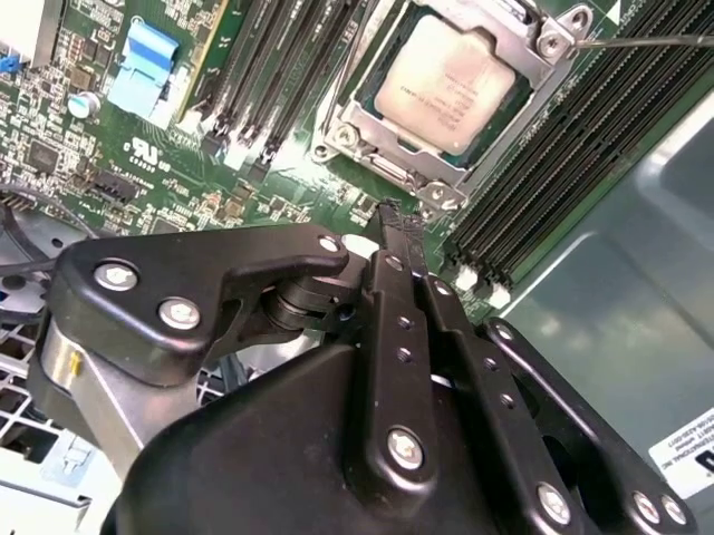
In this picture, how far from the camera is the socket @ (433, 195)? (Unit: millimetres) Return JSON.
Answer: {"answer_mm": 193}
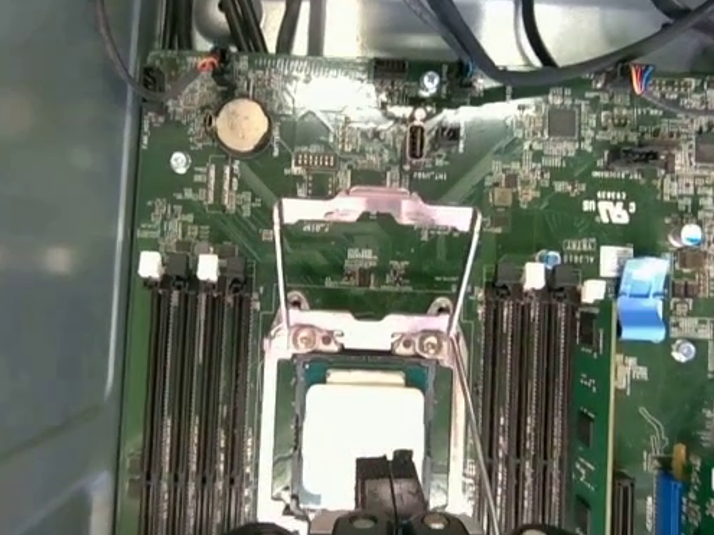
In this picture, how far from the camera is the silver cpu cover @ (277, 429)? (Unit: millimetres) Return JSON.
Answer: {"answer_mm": 213}
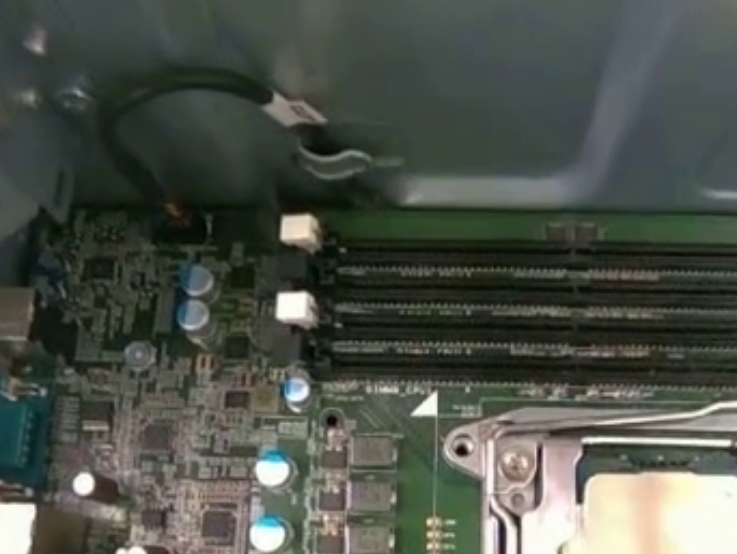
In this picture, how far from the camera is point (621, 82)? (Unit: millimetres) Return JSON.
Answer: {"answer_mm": 176}
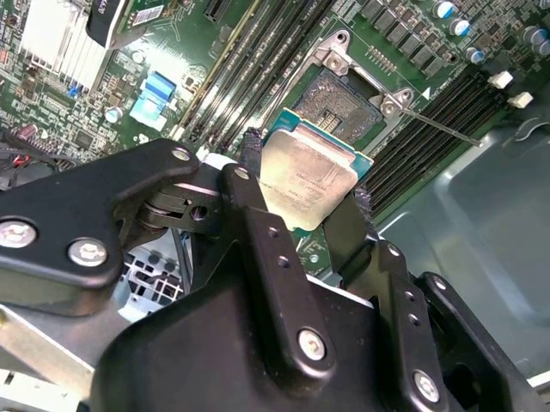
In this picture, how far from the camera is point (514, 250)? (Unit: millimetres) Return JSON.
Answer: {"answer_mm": 175}
